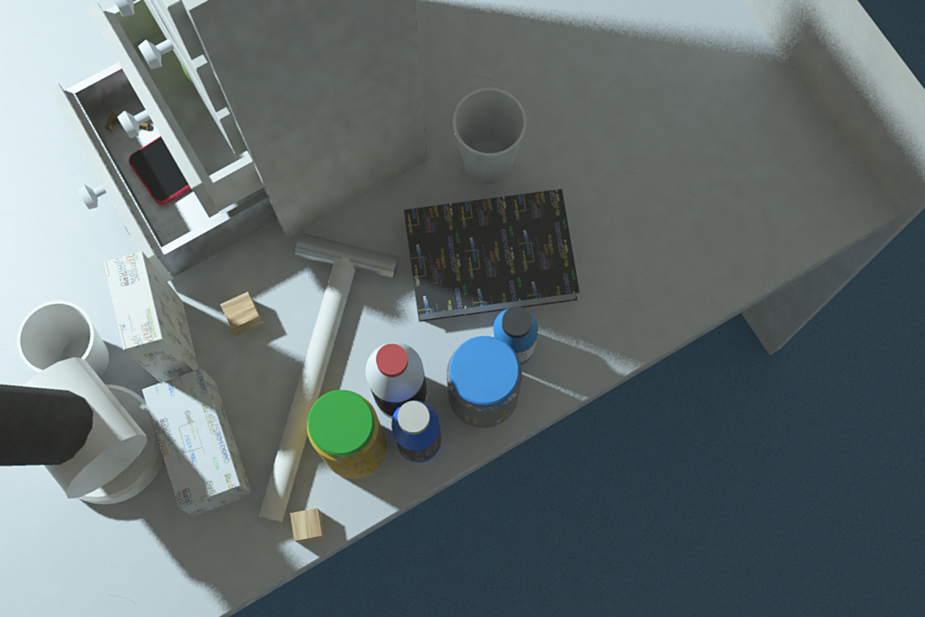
Question: What is the distance between the camera and the jar located at (483, 381)? [meters] A rough figure will do. Answer in JSON.
Answer: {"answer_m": 1.2}

Question: What is the distance between the camera and the point at (446, 225)? [meters] A rough figure will do. Answer in JSON.
Answer: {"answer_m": 1.4}

Question: What is the distance between the camera and the block located at (307, 525)? [meters] A rough figure will do. Answer in JSON.
Answer: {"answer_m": 1.3}

